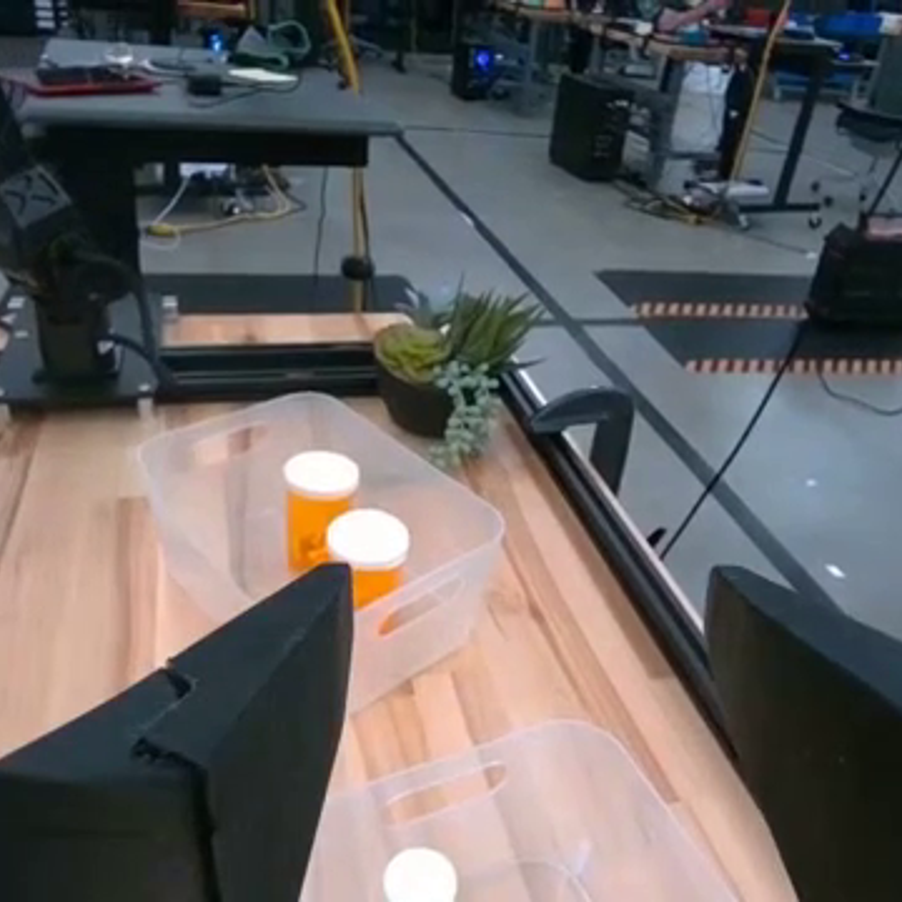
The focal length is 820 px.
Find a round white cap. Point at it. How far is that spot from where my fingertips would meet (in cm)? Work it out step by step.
Where the fingertips would meet: at (541, 594), depth: about 10.9 cm
Round white cap: at (364, 537), depth: about 44.4 cm
Forward = object depth - fingertip depth = 44.4 - 10.9 = 33.5 cm
Right of the fingertips: about -6.4 cm
Down from the fingertips: about 2.6 cm
Distance = sqrt(forward^2 + right^2 + down^2) = sqrt(33.5^2 + (-6.4)^2 + 2.6^2) = 34.2 cm
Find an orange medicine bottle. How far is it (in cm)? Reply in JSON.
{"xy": [321, 472], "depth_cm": 49.8}
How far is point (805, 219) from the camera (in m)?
4.80
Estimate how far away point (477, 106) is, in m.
6.17
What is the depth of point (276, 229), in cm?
361.7
